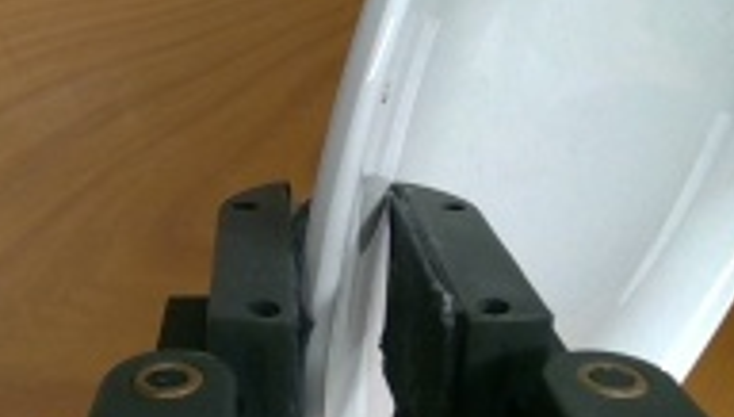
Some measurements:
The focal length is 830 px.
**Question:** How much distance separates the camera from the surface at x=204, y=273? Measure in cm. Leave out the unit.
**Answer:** 17.3

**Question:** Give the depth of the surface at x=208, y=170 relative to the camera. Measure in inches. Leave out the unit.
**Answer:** 7.3

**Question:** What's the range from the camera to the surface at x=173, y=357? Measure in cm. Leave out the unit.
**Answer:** 7.5

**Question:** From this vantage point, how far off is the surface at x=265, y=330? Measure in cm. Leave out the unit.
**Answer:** 8.1

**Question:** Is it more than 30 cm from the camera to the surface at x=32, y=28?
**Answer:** No

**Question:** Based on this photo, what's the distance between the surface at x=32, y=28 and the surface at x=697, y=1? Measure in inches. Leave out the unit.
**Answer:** 5.7

